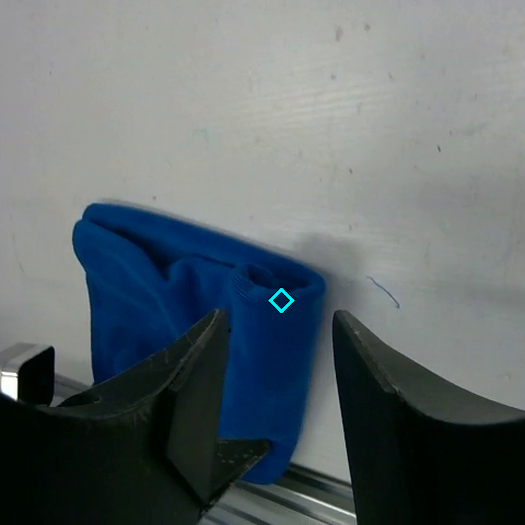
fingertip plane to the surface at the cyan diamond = 46 mm
